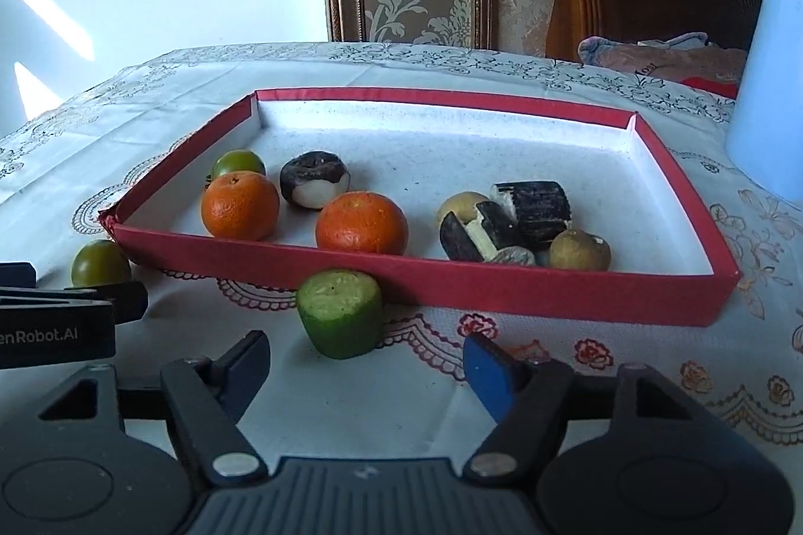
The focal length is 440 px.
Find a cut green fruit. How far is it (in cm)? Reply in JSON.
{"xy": [340, 309], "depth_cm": 16.0}
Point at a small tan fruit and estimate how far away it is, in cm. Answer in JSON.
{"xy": [576, 250], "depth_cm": 18.0}
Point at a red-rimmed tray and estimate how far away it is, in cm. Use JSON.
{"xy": [415, 147], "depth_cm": 31.7}
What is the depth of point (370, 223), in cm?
19.7
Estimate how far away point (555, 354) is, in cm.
16.4
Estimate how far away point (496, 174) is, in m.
0.281
